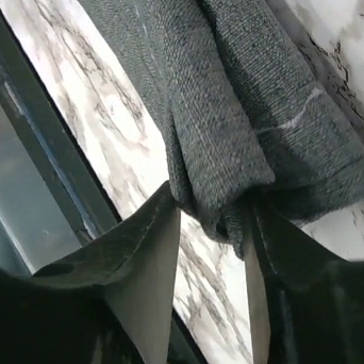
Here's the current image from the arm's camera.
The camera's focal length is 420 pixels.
find the forward offset of the napkin @ 214,69 from the fingertips along the tool axis
Answer in cm. 2.1 cm
